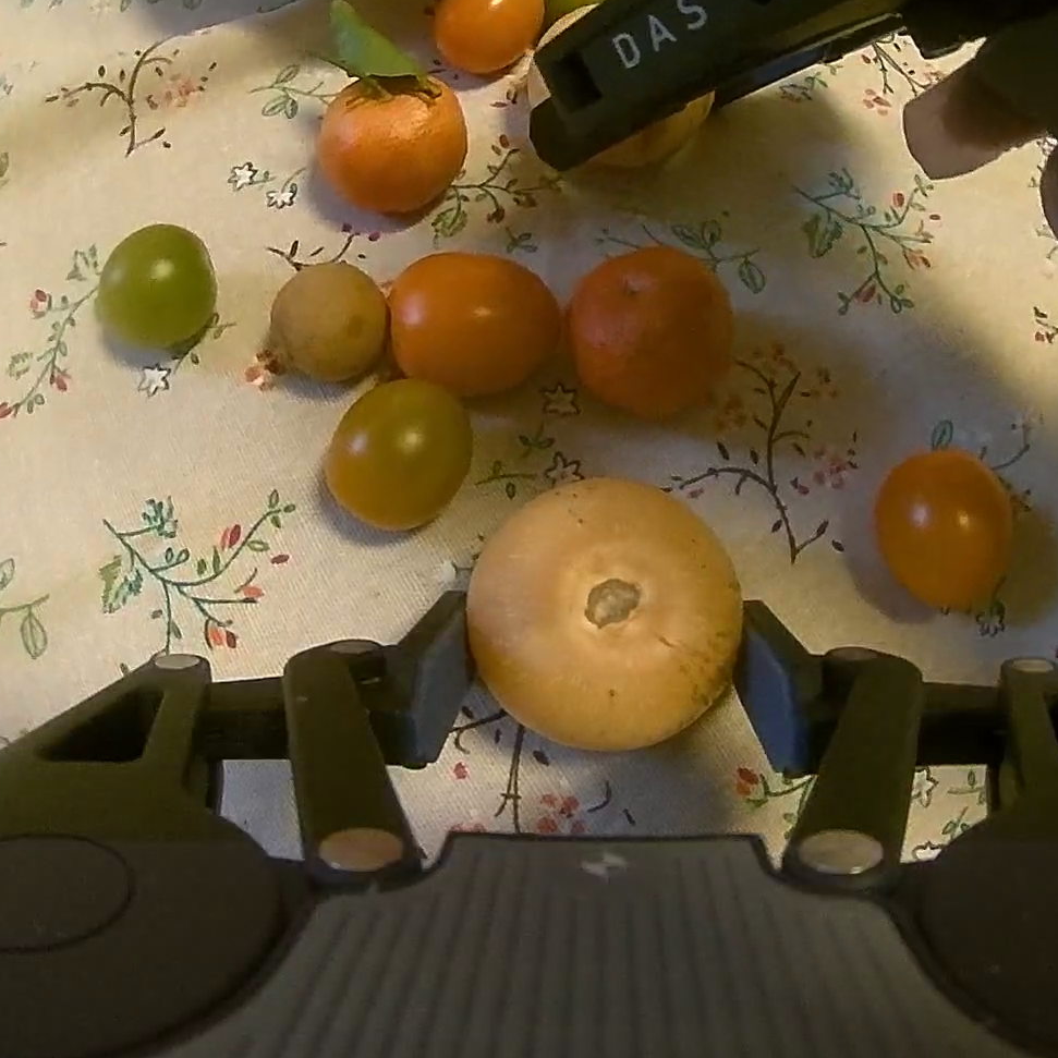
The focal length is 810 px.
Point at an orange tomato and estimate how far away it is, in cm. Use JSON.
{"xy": [473, 324], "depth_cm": 16.9}
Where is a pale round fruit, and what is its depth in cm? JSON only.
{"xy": [606, 604], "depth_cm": 12.9}
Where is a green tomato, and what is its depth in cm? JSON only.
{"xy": [158, 279], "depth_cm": 16.4}
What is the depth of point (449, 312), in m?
0.17
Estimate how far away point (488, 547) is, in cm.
14.1
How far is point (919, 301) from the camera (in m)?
0.21
